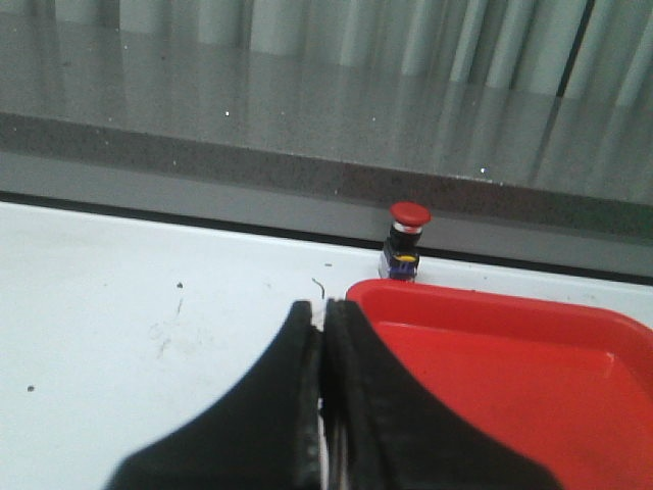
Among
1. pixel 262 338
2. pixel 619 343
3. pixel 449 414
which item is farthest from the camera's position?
pixel 619 343

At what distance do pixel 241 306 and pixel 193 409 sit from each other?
0.382ft

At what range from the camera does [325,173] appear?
1.692ft

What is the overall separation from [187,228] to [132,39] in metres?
0.620

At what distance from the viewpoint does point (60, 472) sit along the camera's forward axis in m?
0.270

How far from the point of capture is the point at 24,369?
33.2 centimetres

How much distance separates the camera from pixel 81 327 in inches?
14.80

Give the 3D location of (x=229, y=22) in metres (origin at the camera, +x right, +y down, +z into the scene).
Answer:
(-0.208, -0.421, 1.064)

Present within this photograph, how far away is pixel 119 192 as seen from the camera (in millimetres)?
539

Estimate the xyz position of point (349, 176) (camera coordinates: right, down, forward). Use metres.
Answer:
(0.023, -0.048, 0.516)

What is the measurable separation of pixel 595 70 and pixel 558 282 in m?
0.746

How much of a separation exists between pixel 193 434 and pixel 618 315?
46.0 centimetres

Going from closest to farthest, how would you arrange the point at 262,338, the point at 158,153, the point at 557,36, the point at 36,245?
the point at 262,338 < the point at 36,245 < the point at 158,153 < the point at 557,36

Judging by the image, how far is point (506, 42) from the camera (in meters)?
1.053

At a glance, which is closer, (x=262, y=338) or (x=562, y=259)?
(x=262, y=338)

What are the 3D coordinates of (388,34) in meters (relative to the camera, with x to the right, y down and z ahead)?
(0.129, -0.401, 1.072)

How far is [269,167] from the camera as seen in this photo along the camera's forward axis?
51.4 centimetres

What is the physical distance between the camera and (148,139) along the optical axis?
50.5cm

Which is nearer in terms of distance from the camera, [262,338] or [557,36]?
[262,338]

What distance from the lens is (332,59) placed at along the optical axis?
1.084m

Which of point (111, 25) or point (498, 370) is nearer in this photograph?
point (498, 370)

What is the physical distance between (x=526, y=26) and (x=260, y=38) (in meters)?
0.558

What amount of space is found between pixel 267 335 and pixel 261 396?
327 mm
